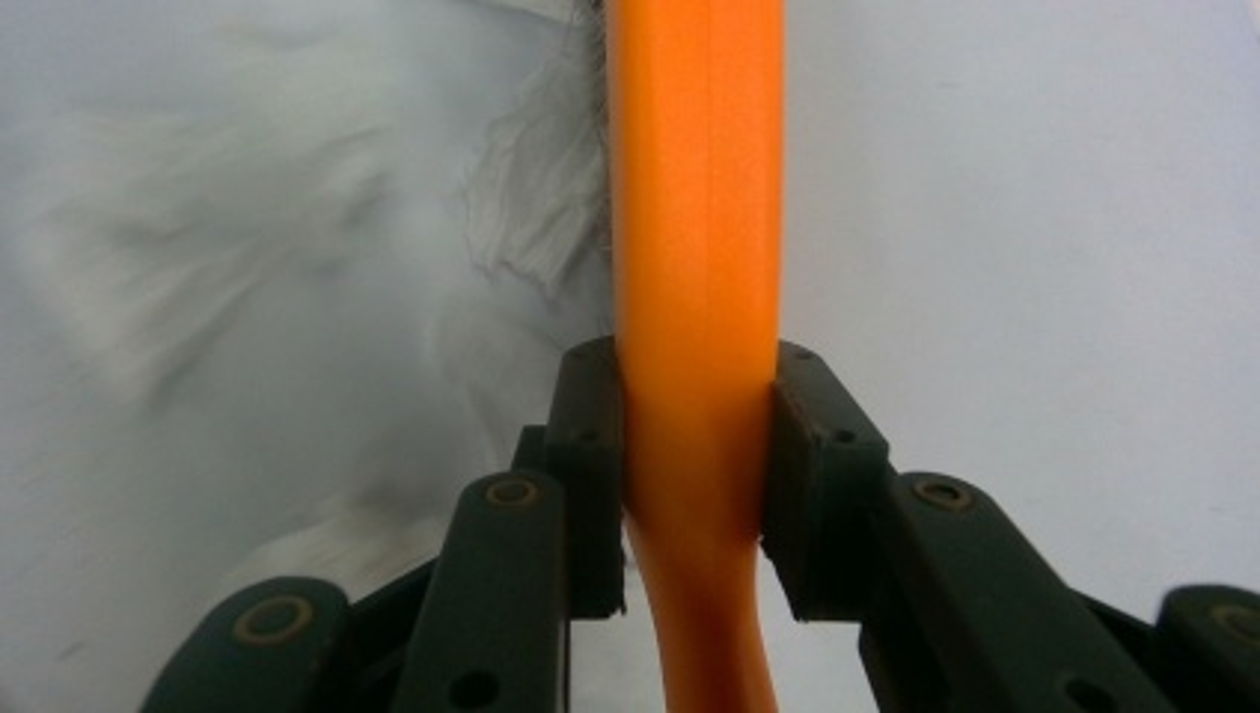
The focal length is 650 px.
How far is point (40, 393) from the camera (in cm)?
13.2
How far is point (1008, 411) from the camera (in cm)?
17.9
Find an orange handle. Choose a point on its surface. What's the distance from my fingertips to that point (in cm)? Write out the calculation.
Where the fingertips would meet: pixel (679, 393), depth ≈ 11.2 cm
Orange handle: pixel (693, 49), depth ≈ 8.0 cm
Forward = object depth − fingertip depth = 8.0 − 11.2 = -3.2 cm
Right of the fingertips ≈ -0.1 cm
Down from the fingertips ≈ -4.5 cm
Total distance = √(forward² + right² + down²) = √((-3.2)² + (-0.1)² + (-4.5)²) = 5.5 cm
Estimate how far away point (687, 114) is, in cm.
8.2
